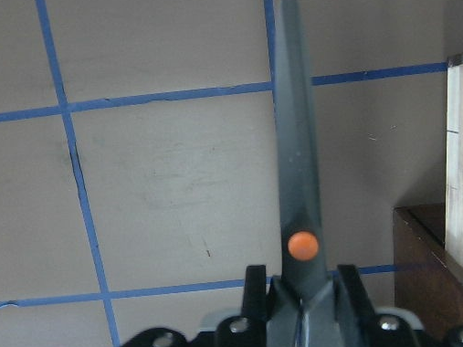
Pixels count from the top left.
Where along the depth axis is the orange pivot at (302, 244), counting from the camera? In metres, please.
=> 0.141 m
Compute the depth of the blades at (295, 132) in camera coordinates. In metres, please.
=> 0.131 m
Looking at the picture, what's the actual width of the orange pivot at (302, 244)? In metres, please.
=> 0.011 m
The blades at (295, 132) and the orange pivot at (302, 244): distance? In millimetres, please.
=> 38 mm
